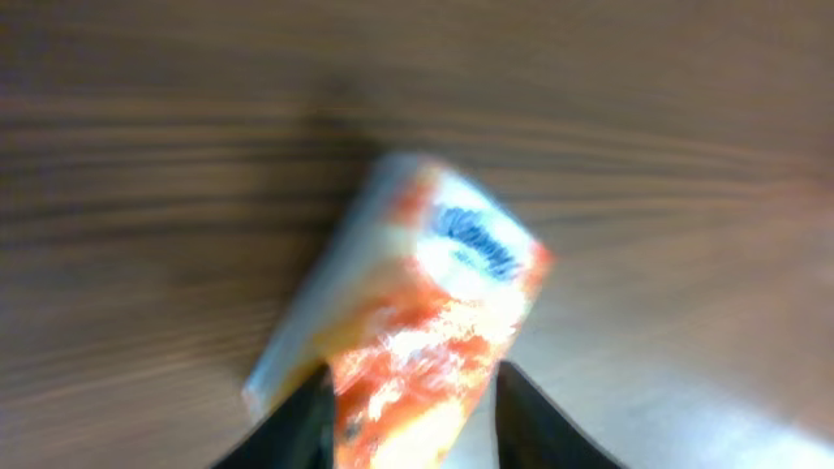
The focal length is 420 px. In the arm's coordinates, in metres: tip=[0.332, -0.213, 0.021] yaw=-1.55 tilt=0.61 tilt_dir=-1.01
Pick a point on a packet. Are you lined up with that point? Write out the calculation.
Packet: pixel (409, 308)
Spot straight below the gripper: (398, 371)
Gap right in the image ~ 0.003 m
Gap up in the image ~ 0.016 m
Image right, in the arm's axes = (cos(yaw), sin(yaw)) = (cos(-1.55), sin(-1.55)) = (0.021, -1.000)
Image up, in the arm's axes = (-sin(yaw), cos(yaw)) = (1.000, 0.021)
Move = gap right * image right + gap up * image up = 0.003 * (0.021, -1.000) + 0.016 * (1.000, 0.021) = (0.016, -0.003) m
Goal = tip + move = (0.332, -0.213) + (0.016, -0.003) = (0.348, -0.216) m
Distance to move = sqrt(0.016**2 + (-0.003)**2) = 0.016 m
Lined up (within 0.02 m)? 0.016 < 0.02, so yes
